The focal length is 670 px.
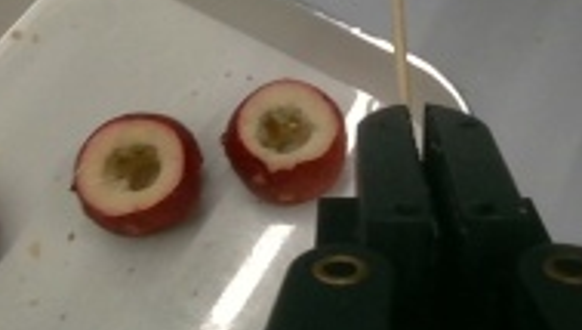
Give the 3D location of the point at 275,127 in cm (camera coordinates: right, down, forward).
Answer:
(-0.4, -1.0, 17.1)

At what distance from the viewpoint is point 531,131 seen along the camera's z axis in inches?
7.28

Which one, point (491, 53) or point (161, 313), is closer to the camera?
point (161, 313)

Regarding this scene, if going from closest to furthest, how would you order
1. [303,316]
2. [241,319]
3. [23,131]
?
[303,316] → [241,319] → [23,131]

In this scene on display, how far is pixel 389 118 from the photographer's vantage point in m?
0.10

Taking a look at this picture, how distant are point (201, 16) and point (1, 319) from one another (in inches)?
3.84

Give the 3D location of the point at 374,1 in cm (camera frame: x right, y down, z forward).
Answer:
(2.6, -5.1, 20.5)

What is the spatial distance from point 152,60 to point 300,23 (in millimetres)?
45

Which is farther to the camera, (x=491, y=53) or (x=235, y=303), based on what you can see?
(x=491, y=53)

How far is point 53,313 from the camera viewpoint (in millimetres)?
170

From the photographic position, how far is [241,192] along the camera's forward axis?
0.591 ft

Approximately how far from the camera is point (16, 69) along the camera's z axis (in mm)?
198

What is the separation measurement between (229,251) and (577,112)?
10.5cm

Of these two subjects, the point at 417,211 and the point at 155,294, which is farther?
the point at 155,294

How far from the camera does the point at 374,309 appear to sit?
0.213ft

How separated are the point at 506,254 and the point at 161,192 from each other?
0.10 metres

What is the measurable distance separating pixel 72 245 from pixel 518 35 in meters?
0.14

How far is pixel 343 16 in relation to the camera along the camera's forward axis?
20.3cm

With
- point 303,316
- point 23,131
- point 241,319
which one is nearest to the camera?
point 303,316

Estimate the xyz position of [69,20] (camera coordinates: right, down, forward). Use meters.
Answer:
(-0.066, -0.044, 0.204)

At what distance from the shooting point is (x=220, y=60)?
196 millimetres

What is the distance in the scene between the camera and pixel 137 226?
0.535 ft
